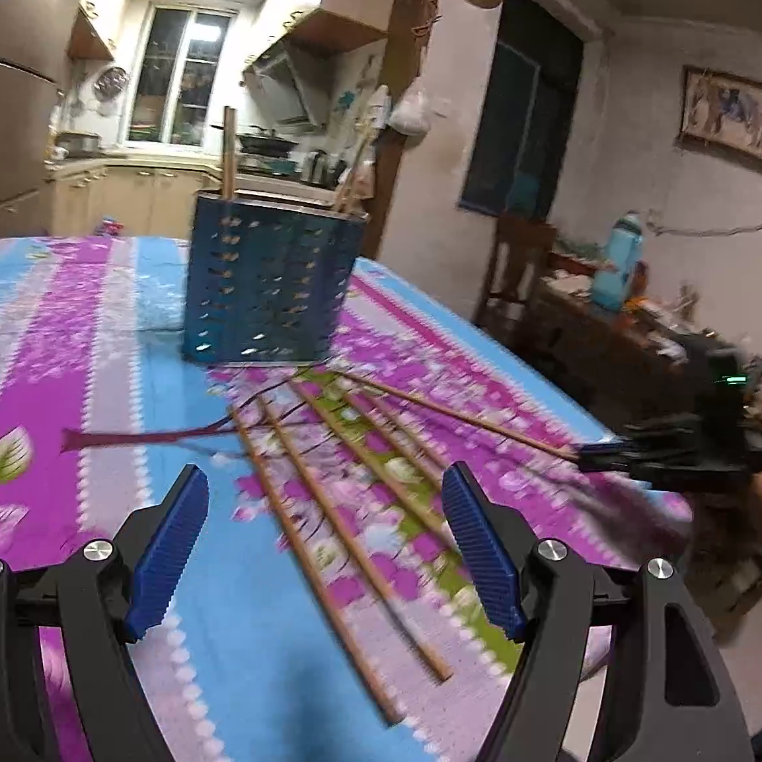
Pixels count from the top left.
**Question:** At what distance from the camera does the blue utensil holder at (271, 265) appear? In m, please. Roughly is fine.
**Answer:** 0.31 m

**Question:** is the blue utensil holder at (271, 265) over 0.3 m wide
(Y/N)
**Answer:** N

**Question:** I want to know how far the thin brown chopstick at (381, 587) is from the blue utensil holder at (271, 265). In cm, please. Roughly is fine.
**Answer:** 24 cm

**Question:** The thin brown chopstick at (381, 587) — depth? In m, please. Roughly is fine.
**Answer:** 0.18 m

